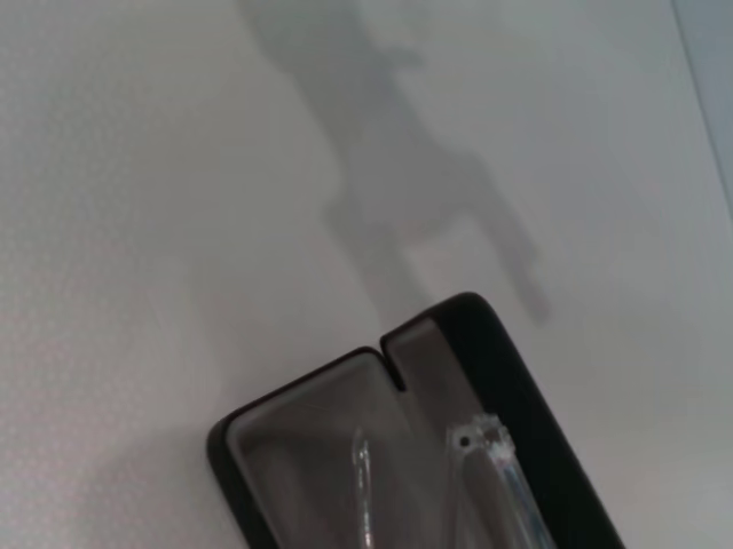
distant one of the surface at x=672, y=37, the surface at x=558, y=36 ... surface at x=672, y=37
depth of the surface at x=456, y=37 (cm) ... 33
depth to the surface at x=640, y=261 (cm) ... 35
